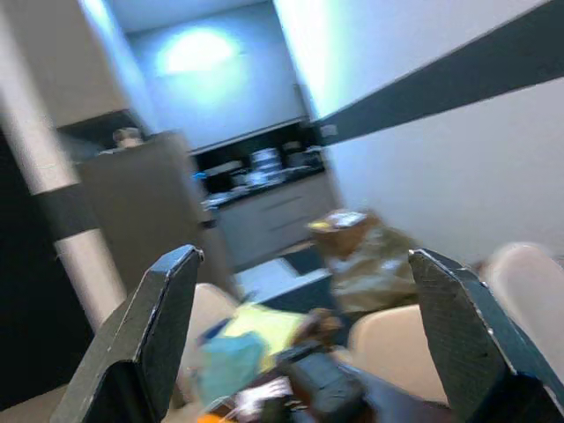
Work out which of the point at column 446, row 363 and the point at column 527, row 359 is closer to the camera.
The point at column 527, row 359

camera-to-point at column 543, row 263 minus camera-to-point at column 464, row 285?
699 millimeters

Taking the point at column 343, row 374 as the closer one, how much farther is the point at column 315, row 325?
517 millimeters

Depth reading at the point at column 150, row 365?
74 millimeters

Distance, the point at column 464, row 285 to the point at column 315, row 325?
1097 millimeters

